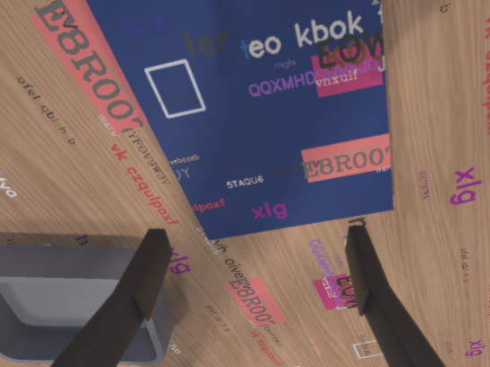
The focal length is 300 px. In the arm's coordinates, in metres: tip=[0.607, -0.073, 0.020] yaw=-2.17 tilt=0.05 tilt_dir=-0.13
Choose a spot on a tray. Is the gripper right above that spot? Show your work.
Tray: at (67, 307)
Where the gripper would land: (268, 144)
Error right in the image ≈ -0.210 m
Error up in the image ≈ -0.196 m
Image right, in the arm's axes = (cos(yaw), sin(yaw)) = (cos(-2.17), sin(-2.17)) = (-0.564, -0.826)
Image up, in the arm's axes = (-sin(yaw), cos(yaw)) = (0.826, -0.564)
Move = error right · image right + error up · image up = -0.210 · (-0.564, -0.826) + (-0.196) · (0.826, -0.564) = (-0.043, 0.284) m
New position = tip + move = (0.607, -0.073) + (-0.043, 0.284) = (0.564, 0.211) m
Length of the move = √((-0.043)² + 0.284²) = 0.287 m
Lined up (within 0.02 m)? 0.287 ≥ 0.02, so no
